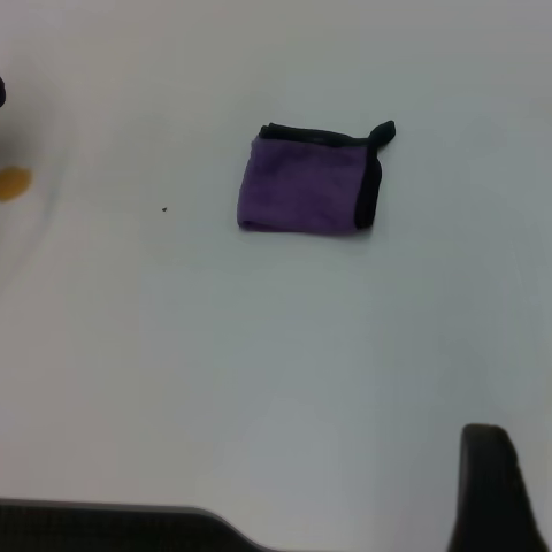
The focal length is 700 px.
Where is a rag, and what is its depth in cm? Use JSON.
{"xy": [305, 190], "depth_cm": 57.3}
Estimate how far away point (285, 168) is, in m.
0.585
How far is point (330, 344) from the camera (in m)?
0.514
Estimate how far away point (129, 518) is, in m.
0.450
